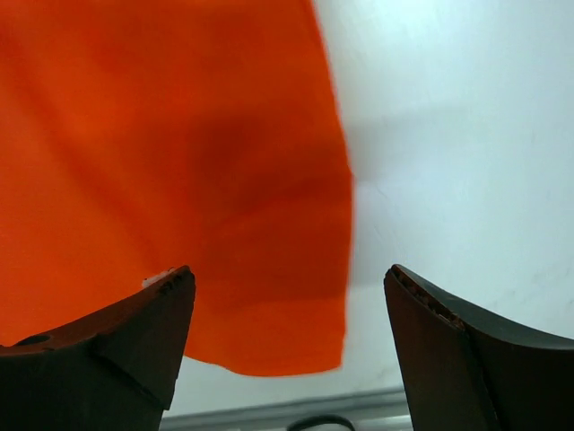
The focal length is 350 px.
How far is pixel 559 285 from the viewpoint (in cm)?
21.6

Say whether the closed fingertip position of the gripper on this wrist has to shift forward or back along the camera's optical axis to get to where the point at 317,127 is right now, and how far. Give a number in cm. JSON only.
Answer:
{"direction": "forward", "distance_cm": 2.3}

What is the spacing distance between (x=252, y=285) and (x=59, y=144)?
130mm

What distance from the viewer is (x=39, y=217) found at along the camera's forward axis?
0.200 metres

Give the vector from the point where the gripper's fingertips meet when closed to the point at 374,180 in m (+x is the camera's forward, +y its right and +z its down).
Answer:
(0.039, 0.048, -0.043)

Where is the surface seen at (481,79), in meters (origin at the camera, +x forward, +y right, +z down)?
(0.164, 0.091, -0.065)

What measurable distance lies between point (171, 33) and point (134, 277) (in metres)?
0.142

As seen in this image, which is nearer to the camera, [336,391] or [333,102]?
[333,102]

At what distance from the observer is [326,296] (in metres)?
0.223

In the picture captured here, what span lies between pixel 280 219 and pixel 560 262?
0.559 feet

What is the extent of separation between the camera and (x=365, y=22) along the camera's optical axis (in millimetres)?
153

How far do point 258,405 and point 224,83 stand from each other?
24.6cm

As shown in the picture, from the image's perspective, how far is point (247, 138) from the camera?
0.174 m

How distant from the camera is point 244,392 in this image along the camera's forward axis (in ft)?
0.921

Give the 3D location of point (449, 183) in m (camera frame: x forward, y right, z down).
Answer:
(0.187, 0.086, -0.019)

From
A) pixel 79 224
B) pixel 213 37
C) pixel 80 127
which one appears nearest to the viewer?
pixel 213 37

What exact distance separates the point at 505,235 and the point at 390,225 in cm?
6.7

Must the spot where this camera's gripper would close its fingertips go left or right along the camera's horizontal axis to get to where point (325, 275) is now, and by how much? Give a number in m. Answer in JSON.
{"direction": "right", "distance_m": 0.024}

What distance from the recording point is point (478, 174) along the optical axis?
185 mm

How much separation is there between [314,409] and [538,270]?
188 millimetres

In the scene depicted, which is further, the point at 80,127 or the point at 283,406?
the point at 283,406

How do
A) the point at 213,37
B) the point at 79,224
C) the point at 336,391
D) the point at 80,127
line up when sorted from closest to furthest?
the point at 213,37
the point at 80,127
the point at 79,224
the point at 336,391

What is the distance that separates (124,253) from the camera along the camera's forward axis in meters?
0.211

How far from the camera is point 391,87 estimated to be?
165 mm

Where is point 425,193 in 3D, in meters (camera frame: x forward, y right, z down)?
(0.190, 0.074, -0.014)

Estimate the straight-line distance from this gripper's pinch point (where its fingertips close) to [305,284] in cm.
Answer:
7.3
